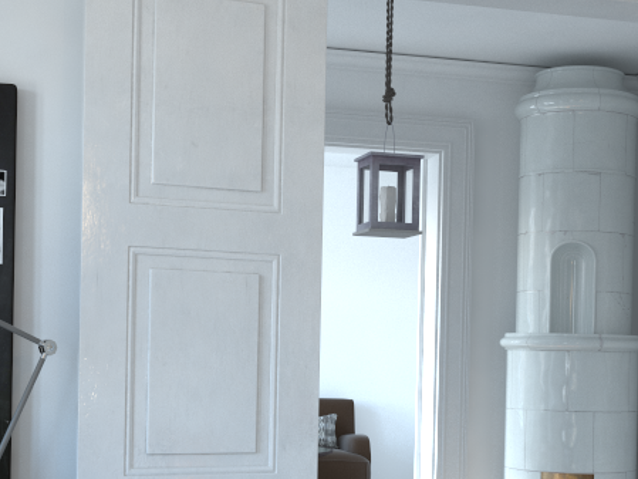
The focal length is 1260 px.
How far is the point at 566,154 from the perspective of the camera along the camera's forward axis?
651 cm

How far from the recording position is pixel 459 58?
688 centimetres

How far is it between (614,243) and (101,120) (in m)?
3.77

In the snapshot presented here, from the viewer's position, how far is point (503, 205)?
6974 millimetres

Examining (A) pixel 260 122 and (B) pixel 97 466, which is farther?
(A) pixel 260 122

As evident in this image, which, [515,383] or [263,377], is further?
[515,383]

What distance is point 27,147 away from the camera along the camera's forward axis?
3496 millimetres

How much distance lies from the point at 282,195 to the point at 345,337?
24.1ft

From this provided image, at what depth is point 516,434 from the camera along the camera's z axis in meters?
6.50

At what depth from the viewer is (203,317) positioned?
3.42m

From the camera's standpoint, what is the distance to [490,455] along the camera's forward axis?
22.5 ft

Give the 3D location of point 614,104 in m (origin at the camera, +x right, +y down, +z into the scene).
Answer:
(1.52, -0.69, 6.50)

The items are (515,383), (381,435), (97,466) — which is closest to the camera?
(97,466)

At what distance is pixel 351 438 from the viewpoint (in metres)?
10.0

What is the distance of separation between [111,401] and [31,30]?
103 centimetres

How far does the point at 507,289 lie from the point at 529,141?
0.83 m

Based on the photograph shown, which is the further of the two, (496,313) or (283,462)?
(496,313)

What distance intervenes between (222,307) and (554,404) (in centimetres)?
332

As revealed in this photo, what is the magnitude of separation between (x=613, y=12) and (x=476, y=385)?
10.6ft

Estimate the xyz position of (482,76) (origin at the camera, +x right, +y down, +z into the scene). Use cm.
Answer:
(89, -88, 695)

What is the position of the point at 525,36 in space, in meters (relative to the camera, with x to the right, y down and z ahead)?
(1.03, -1.00, 6.35)

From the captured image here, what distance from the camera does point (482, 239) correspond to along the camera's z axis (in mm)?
6934

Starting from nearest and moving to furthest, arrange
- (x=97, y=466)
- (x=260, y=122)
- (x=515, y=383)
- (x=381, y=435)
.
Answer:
(x=97, y=466)
(x=260, y=122)
(x=515, y=383)
(x=381, y=435)
